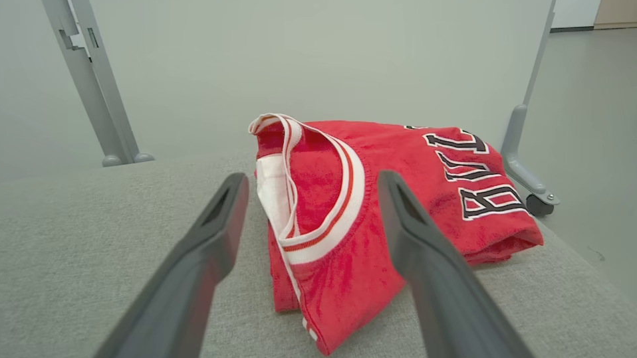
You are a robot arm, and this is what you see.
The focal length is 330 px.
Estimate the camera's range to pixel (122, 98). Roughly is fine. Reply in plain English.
625 mm from the camera.
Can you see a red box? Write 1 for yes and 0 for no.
0
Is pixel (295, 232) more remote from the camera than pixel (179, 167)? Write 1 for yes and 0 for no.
0
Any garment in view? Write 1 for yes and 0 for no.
1
